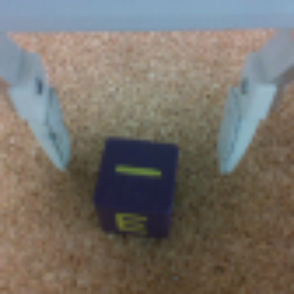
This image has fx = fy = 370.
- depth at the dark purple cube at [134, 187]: 6 inches.
